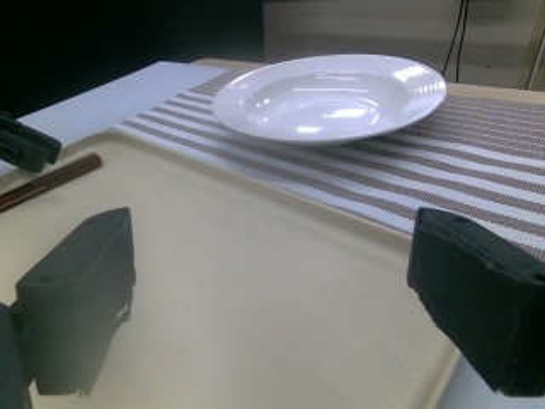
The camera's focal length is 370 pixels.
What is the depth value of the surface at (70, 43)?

735 mm

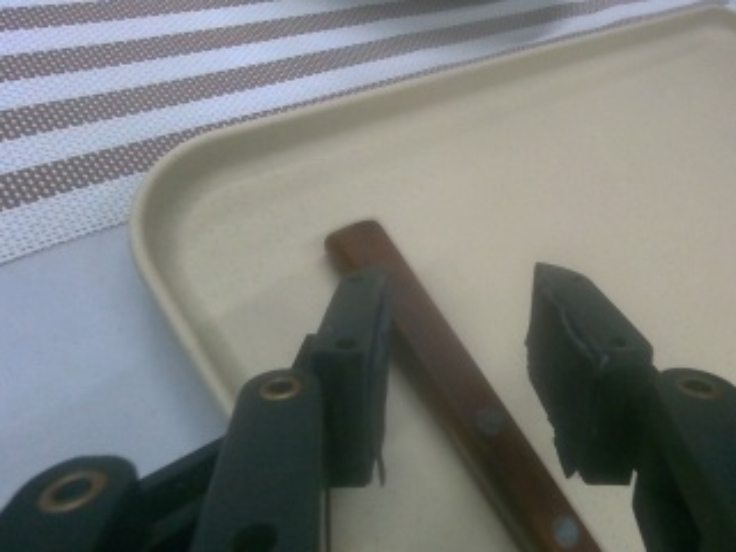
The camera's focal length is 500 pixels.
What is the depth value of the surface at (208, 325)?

120 mm

